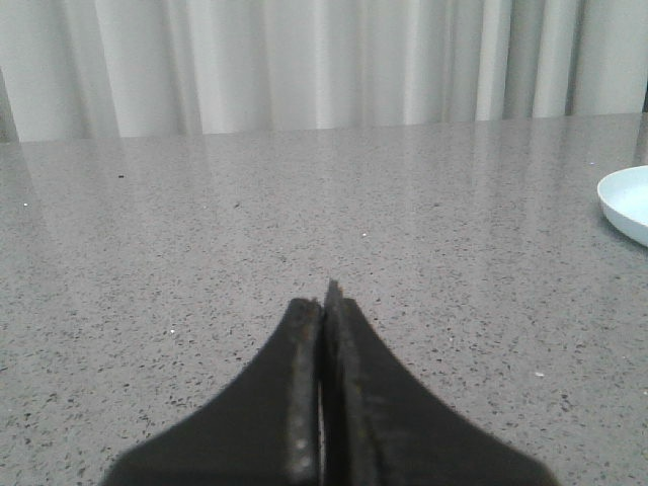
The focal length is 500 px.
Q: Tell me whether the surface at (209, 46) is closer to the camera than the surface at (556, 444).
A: no
